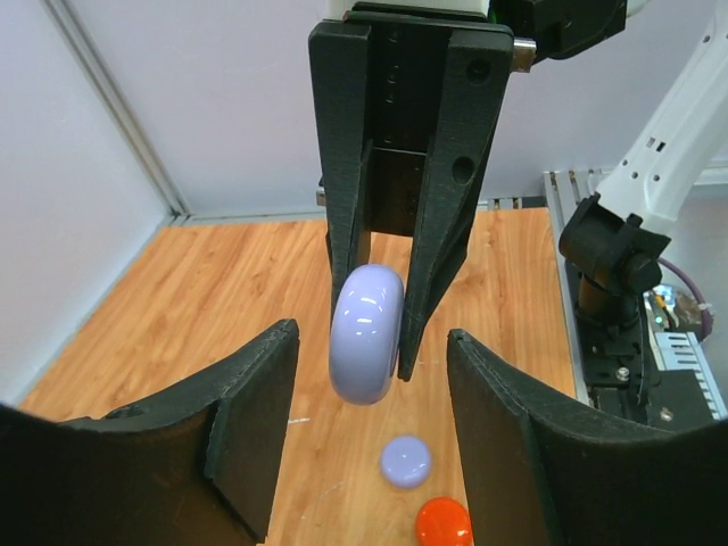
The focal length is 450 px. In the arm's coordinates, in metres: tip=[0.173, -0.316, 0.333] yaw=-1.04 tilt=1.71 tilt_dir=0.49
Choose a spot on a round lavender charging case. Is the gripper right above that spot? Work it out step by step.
Round lavender charging case: at (370, 304)
Spot straight below the gripper: (368, 332)
Gap right in the picture ≈ 0.004 m
Gap up in the picture ≈ -0.001 m
Picture right, in the arm's axes = (cos(yaw), sin(yaw)) = (cos(-1.04), sin(-1.04)) = (0.506, -0.862)
Picture up, in the arm's axes = (-sin(yaw), cos(yaw)) = (0.862, 0.506)
Move = gap right × picture right + gap up × picture up = 0.004 × (0.506, -0.862) + (-0.001) × (0.862, 0.506) = (0.001, -0.004) m
New position = tip + move = (0.173, -0.316) + (0.001, -0.004) = (0.174, -0.320) m
Length of the move = √(0.001² + (-0.004)²) = 0.004 m
Lined up (within 0.02 m)? 0.004 < 0.02, so yes
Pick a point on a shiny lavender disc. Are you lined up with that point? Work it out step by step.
Shiny lavender disc: at (405, 461)
Spot straight below the gripper: (368, 332)
Gap right in the picture ≈ -0.035 m, ignoring height (the point only appears right of the landing spot because of the viewpoint)
Gap up in the picture ≈ 0.100 m, ignoring height (the point only appears below the landing spot because of the viewpoint)
Picture right, in the arm's axes = (cos(yaw), sin(yaw)) = (cos(-1.04), sin(-1.04)) = (0.506, -0.862)
Picture up, in the arm's axes = (-sin(yaw), cos(yaw)) = (0.862, 0.506)
Move = gap right × picture right + gap up × picture up = -0.035 × (0.506, -0.862) + 0.100 × (0.862, 0.506) = (0.068, 0.081) m
New position = tip + move = (0.173, -0.316) + (0.068, 0.081) = (0.241, -0.235) m
Length of the move = √(0.068² + 0.081²) = 0.106 m
Lined up (within 0.02 m)? 0.106 ≥ 0.02, so no
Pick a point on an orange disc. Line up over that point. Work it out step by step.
Orange disc: at (444, 520)
Spot straight below the gripper: (368, 332)
Gap right in the picture ≈ -0.004 m
Gap up in the picture ≈ 0.044 m, ignoring height (the point only appears below the landing spot because of the viewpoint)
Picture right, in the arm's axes = (cos(yaw), sin(yaw)) = (cos(-1.04), sin(-1.04)) = (0.506, -0.862)
Picture up, in the arm's axes = (-sin(yaw), cos(yaw)) = (0.862, 0.506)
Move = gap right × picture right + gap up × picture up = -0.004 × (0.506, -0.862) + 0.044 × (0.862, 0.506) = (0.036, 0.026) m
New position = tip + move = (0.173, -0.316) + (0.036, 0.026) = (0.209, -0.290) m
Length of the move = √(0.036² + 0.026²) = 0.044 m
Lined up before the move (within 0.02 m)? 0.044 ≥ 0.02, so no
